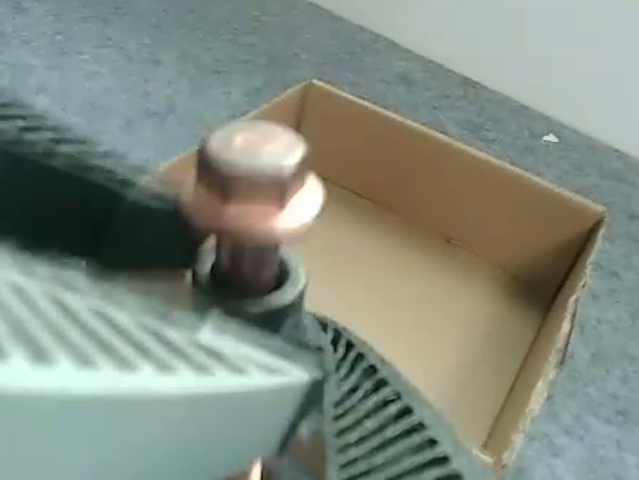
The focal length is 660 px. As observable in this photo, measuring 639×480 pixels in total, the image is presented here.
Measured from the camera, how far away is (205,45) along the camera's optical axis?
48.7 cm

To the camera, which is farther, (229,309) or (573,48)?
(573,48)

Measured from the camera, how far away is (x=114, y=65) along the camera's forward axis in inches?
17.27

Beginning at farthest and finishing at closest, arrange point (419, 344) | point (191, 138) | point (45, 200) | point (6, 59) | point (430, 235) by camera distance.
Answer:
point (6, 59) > point (191, 138) > point (430, 235) > point (419, 344) > point (45, 200)

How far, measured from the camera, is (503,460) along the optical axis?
0.630 feet

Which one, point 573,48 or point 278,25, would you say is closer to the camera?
point 573,48

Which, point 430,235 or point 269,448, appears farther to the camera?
point 430,235

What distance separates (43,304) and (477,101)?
45.3cm

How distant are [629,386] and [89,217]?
0.27m

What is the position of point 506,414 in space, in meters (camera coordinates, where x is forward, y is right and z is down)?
(0.242, 0.066, 0.061)

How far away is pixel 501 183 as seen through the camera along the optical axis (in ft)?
1.00

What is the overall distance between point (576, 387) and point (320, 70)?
28.9cm

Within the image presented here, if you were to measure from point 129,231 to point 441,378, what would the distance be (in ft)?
0.65

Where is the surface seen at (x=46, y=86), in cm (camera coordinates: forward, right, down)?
(40.3, -17.0, -9.6)

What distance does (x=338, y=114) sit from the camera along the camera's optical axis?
1.076 ft

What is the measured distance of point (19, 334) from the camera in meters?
0.06

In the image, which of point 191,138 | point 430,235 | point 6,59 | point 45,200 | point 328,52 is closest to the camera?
point 45,200

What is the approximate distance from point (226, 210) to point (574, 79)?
1.344 ft

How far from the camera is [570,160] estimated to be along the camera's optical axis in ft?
1.45

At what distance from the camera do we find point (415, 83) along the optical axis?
489 mm

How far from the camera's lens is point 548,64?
447 mm

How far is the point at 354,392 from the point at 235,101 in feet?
1.15

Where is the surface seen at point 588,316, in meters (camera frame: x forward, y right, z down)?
(0.324, 0.126, 0.036)
